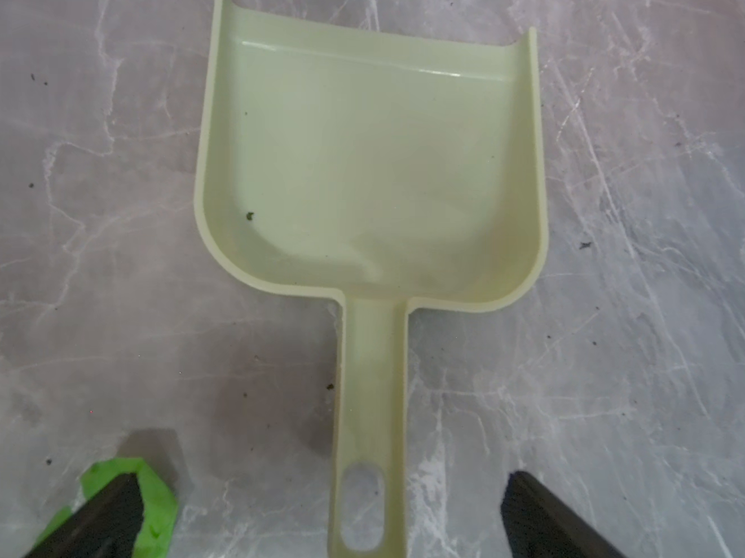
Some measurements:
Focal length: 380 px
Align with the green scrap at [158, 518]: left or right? left
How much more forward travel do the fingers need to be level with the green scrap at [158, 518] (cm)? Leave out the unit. 1.4
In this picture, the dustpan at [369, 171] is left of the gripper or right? right
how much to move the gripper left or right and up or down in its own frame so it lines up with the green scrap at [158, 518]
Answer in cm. 5.1 left, 2.9 down
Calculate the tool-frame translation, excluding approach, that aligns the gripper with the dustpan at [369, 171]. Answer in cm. 2.0 right, 5.5 up
